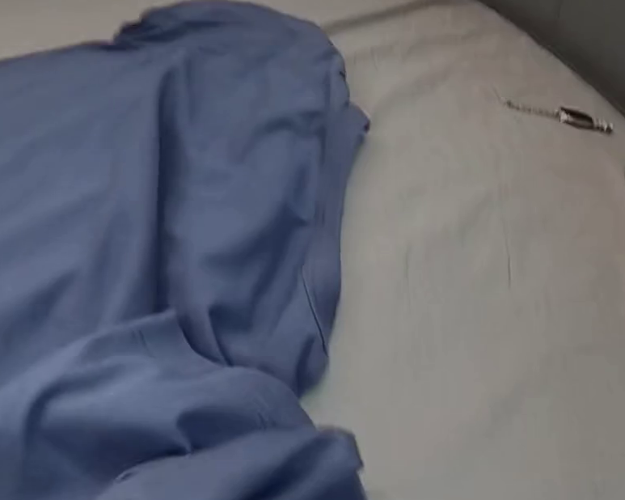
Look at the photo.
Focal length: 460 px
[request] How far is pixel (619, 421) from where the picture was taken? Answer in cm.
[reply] 18.9 cm
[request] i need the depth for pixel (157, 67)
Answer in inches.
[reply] 15.1 in
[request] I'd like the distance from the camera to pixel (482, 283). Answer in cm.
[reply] 23.8 cm
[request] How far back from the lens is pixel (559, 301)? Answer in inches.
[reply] 9.4 in
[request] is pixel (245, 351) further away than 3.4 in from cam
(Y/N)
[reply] Y
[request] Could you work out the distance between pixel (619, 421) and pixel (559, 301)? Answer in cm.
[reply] 7.4 cm
